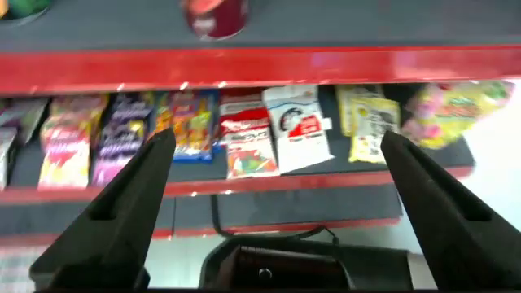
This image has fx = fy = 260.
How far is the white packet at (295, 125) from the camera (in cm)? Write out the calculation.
Actual size ≈ 12.5 cm
Opposite edges: (273, 131), (322, 120)
Size in the image = √((322 - 273)² + (131 - 120)²) = 50 px
Depth = focal length · actual size / size in the image = 260 · 12.5 / 50 = 65.0 cm
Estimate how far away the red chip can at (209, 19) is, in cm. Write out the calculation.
Actual size ≈ 5.7 cm
Opposite edges: (186, 19), (246, 19)
Size in the image = 246 - 186 = 60 px
Depth = focal length · actual size / size in the image = 260 · 5.7 / 60 = 24.7 cm
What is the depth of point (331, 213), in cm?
103.0
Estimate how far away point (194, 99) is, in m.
0.68
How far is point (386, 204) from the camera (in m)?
1.06
